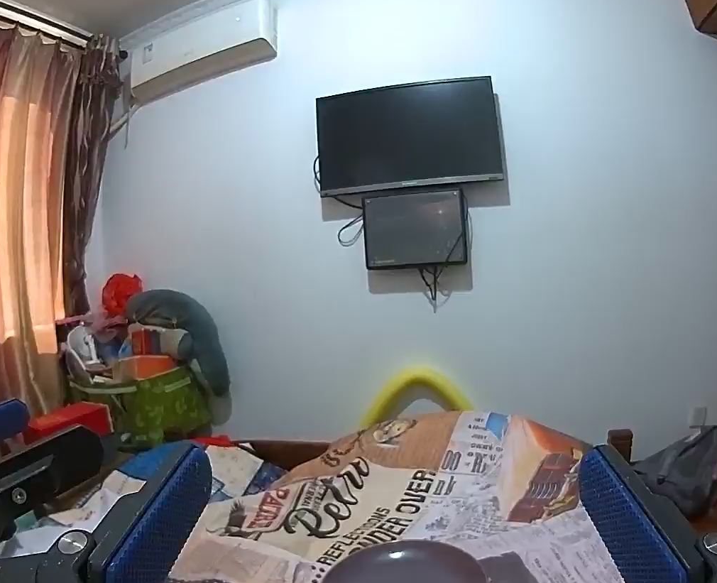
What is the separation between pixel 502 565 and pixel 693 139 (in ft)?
6.075

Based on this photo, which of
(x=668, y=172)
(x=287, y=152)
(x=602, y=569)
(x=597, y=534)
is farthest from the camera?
(x=287, y=152)

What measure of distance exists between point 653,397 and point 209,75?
254.1 cm

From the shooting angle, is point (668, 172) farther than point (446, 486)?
Yes

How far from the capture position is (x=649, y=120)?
143.7 cm

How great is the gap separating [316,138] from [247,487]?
1396 mm

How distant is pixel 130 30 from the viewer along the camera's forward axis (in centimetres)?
199.1

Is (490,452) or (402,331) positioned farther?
(402,331)

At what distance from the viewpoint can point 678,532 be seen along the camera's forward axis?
0.203ft

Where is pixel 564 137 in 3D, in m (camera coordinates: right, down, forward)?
(0.803, -0.633, 1.546)

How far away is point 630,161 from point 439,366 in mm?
1165

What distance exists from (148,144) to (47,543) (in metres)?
1.970

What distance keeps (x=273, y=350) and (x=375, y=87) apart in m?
1.196

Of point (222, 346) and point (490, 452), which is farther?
point (222, 346)

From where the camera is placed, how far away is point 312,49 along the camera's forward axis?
180.3 cm

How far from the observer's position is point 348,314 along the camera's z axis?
1.812 meters

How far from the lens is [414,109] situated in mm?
1628

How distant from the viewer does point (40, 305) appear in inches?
64.45

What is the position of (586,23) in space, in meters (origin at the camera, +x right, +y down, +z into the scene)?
(0.958, -1.208, 1.473)

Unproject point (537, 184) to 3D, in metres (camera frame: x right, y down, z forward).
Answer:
(0.688, -0.431, 1.588)

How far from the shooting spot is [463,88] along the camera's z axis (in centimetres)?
157.5

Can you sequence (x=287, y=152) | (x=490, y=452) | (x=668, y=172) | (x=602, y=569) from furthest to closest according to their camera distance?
(x=287, y=152) → (x=668, y=172) → (x=490, y=452) → (x=602, y=569)

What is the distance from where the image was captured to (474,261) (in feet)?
5.476
